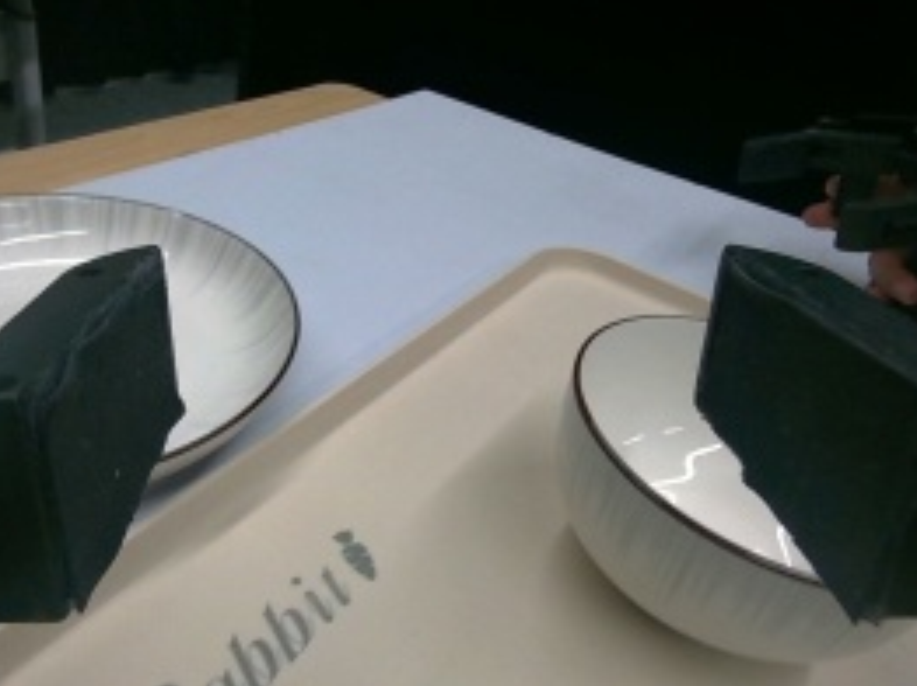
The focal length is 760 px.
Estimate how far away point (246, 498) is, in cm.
24.7
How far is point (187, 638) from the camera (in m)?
0.205
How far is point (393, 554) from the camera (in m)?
0.241
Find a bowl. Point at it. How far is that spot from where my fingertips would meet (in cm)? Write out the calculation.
Where the fingertips would meet: at (422, 292), depth ≈ 10.8 cm
Bowl: at (680, 530), depth ≈ 18.1 cm
Forward = object depth − fingertip depth = 18.1 − 10.8 = 7.3 cm
Right of the fingertips ≈ 6.5 cm
Down from the fingertips ≈ 5.4 cm
Distance = √(forward² + right² + down²) = √(7.3² + 6.5² + 5.4²) = 11.2 cm
